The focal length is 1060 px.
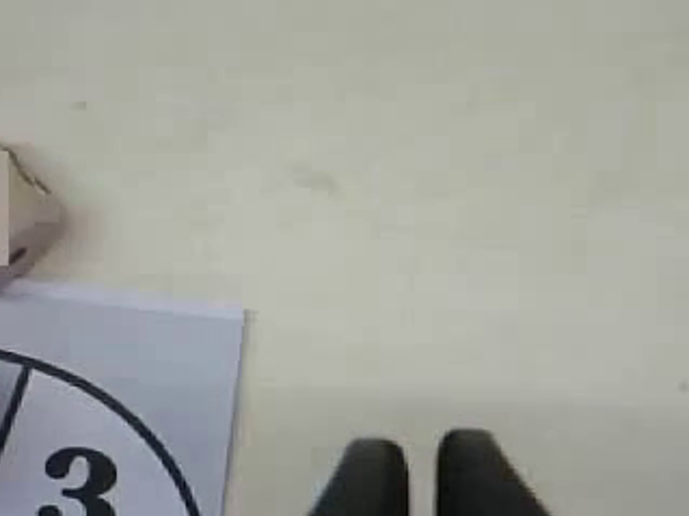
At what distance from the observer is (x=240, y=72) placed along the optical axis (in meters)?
0.26

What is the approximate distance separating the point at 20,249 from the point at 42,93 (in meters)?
0.04

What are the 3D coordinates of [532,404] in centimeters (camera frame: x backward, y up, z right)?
(-25.6, -3.6, 4.6)

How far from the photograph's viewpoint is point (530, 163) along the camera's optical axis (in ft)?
0.85

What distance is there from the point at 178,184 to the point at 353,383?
0.07 meters

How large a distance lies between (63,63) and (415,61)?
0.285 ft

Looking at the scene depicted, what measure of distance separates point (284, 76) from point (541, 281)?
81mm

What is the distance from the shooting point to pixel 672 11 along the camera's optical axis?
26.0 centimetres

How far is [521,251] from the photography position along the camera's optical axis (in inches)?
10.17

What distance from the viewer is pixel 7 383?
26.2 centimetres

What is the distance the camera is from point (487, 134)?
0.854ft

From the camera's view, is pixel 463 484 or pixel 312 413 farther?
pixel 312 413

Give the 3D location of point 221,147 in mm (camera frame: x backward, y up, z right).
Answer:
(-263, 27, -30)

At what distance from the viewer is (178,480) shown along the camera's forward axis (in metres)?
0.26

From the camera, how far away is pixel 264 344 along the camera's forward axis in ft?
0.85

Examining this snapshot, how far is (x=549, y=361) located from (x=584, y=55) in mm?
76

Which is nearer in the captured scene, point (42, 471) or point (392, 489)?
point (392, 489)

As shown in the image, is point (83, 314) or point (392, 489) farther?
point (83, 314)

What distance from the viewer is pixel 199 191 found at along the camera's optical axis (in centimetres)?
26.3

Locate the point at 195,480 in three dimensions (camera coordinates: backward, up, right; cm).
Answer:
(-25.9, -5.4, -3.6)

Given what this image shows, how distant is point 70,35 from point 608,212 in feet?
0.46
